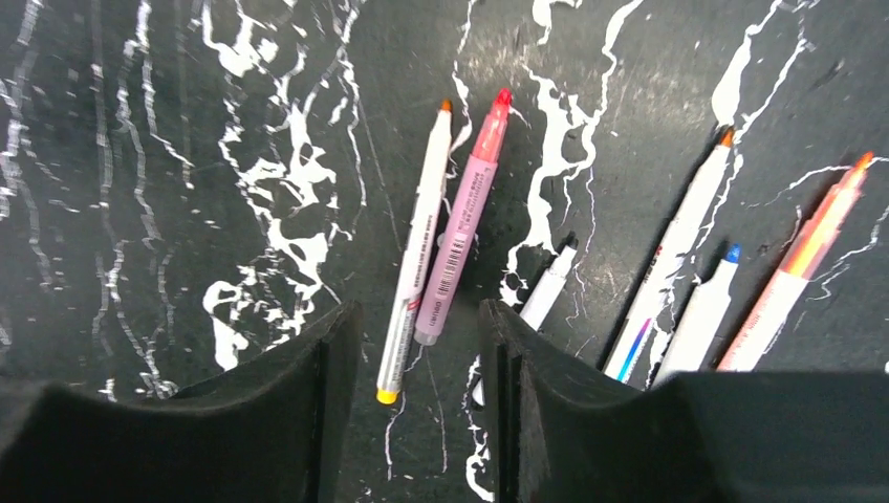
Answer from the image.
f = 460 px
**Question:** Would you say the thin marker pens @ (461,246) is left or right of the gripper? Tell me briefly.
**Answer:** Right, as far as I can tell.

